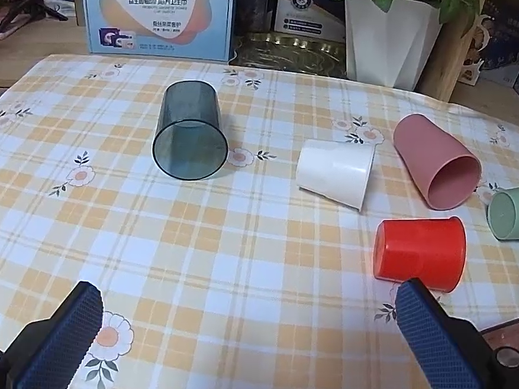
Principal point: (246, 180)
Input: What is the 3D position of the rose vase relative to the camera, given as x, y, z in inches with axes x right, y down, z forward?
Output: 8.1, -7.5, 18.7
